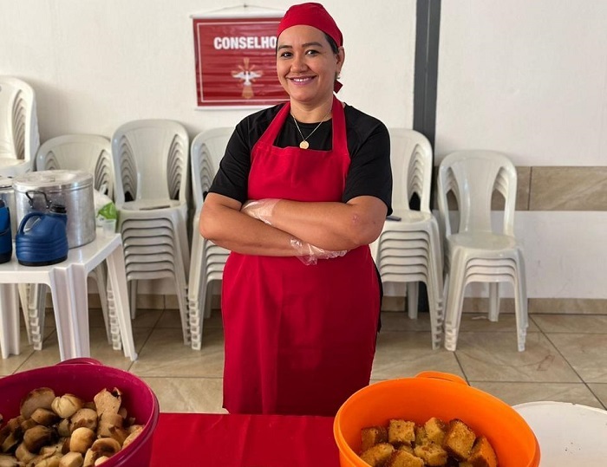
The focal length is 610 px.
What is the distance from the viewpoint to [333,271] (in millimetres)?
1739

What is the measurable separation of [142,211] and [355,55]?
162 centimetres

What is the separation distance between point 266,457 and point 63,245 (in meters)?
1.69

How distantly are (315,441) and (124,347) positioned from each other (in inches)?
94.4

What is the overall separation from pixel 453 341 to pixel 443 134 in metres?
1.30

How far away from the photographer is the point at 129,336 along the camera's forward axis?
3281 millimetres

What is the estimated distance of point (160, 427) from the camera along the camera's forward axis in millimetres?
1200

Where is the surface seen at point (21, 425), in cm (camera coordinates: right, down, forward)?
(-46, 31, 98)

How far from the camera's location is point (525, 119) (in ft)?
12.5

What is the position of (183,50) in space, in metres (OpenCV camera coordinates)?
(-0.75, -1.15, 3.82)

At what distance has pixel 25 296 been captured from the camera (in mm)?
3568

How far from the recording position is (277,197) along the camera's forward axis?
1749 mm

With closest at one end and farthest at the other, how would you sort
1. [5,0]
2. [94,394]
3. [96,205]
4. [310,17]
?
[94,394], [310,17], [96,205], [5,0]

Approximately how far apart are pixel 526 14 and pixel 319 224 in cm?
272

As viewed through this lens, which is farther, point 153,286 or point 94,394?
point 153,286

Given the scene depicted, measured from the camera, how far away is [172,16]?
12.3 ft

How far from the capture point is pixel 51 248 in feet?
7.98

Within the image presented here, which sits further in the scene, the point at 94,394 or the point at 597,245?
the point at 597,245

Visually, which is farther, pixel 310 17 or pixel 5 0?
pixel 5 0

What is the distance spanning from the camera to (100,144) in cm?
388

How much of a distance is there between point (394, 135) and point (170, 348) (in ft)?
6.14

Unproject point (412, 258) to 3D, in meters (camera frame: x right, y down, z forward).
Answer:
(0.63, 0.15, 3.54)

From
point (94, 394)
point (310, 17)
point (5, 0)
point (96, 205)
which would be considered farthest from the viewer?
point (5, 0)
